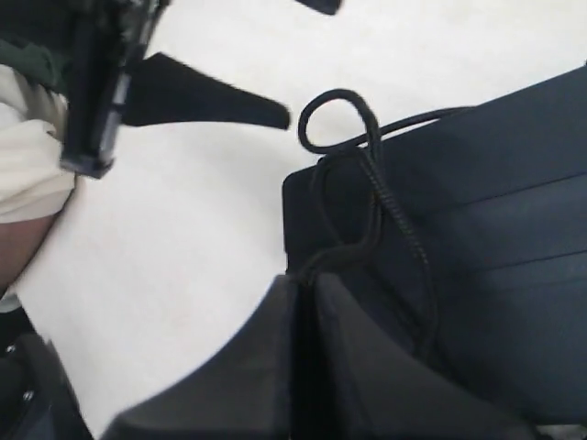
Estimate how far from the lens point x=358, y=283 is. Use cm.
26.1
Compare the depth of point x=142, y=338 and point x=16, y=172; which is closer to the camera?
point x=142, y=338
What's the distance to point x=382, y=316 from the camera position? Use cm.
25.6
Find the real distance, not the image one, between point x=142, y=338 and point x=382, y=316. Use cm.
28.9
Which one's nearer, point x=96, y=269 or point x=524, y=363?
point x=524, y=363
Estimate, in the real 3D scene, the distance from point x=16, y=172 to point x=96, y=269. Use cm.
15.3
